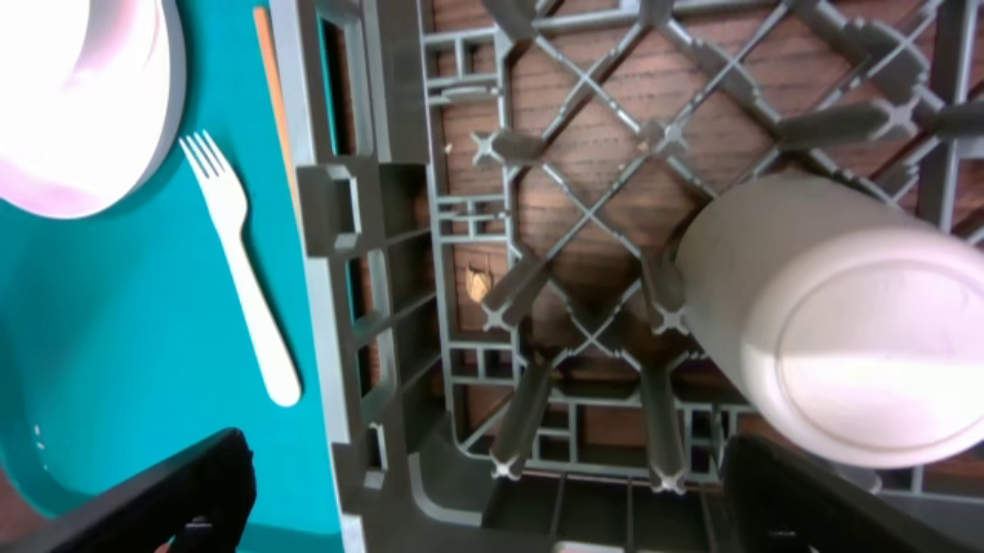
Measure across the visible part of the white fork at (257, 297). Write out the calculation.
Real size ≈ 16.0 cm
Edge pixels: (200, 136), (295, 403)
Size in pixels = √((295 - 200)² + (403 - 136)²) = 283 px
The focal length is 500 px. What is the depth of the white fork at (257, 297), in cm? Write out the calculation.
Distance from the camera = focal length × real size / size in pixels = 500 × 16.0 / 283 = 28.3 cm
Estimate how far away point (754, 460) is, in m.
0.085
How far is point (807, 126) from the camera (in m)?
0.168
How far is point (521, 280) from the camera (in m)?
0.178
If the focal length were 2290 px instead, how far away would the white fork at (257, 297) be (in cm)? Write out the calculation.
Distance from the camera = focal length × real size / size in pixels = 2290 × 16.0 / 283 = 129.5 cm
